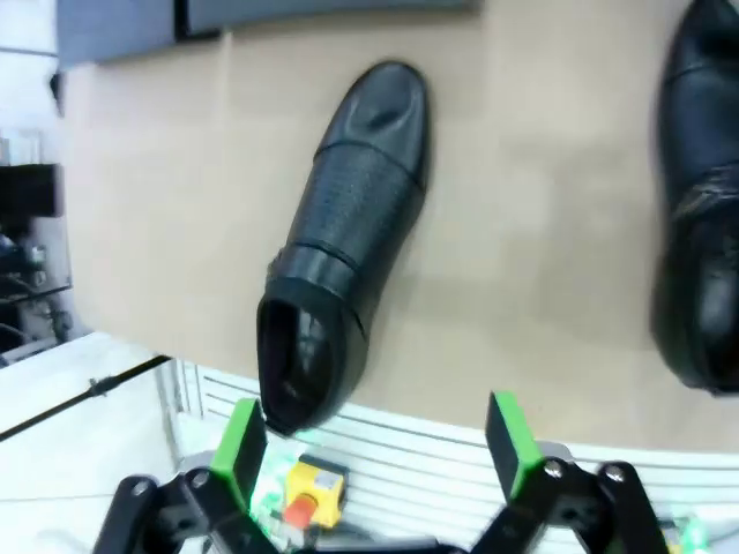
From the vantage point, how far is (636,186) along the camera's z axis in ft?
0.807

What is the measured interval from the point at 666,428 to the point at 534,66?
11.93 inches

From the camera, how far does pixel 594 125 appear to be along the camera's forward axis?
0.808ft

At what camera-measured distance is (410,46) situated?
0.903 feet

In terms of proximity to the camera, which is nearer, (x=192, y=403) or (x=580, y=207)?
(x=580, y=207)

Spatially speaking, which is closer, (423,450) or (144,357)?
(423,450)

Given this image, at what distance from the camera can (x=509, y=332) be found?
305mm

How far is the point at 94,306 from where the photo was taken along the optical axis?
486 millimetres

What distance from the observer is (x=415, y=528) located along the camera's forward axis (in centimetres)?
55.5

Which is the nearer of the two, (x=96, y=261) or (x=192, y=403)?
(x=96, y=261)

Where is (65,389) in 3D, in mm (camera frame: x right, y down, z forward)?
(-1192, 409, 1319)

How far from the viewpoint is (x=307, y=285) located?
0.249 meters

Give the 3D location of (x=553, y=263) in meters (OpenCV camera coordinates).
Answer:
(0.132, -0.016, 0.281)

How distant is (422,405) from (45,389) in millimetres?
1593

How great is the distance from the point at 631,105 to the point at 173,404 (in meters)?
2.044

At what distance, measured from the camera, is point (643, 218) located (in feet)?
0.819

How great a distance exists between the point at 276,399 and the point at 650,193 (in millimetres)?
302

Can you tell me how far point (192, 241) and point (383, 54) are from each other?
250 mm

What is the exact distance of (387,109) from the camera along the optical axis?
259 mm

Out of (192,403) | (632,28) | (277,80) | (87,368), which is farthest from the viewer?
(87,368)

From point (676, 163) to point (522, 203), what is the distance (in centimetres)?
11.3

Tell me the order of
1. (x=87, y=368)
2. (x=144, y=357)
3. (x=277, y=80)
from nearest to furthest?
(x=277, y=80) → (x=87, y=368) → (x=144, y=357)

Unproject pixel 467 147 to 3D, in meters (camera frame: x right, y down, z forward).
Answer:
(0.070, -0.098, 0.282)
